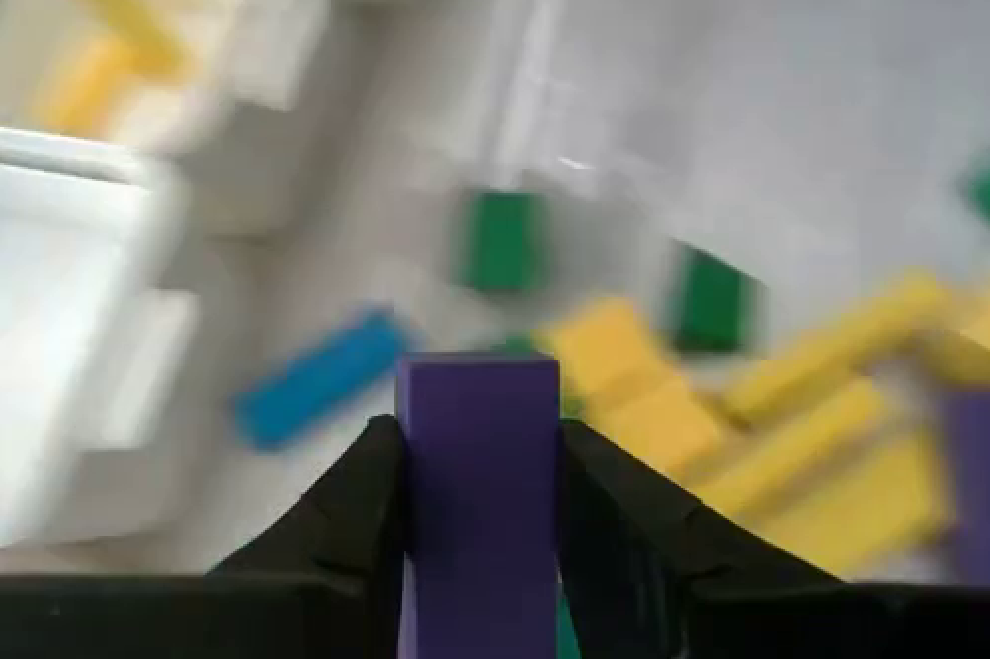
Let's figure out how wide the blue block located at column 357, row 355 is. Measure in cm. Digits only.
2.4

Please identify which of the purple block located at column 477, row 399 and the blue block located at column 357, row 355 is nearest the camera.
purple block

Tell me the actual length of the blue block located at column 357, row 355. Measure in cm. Digits only.
7.4

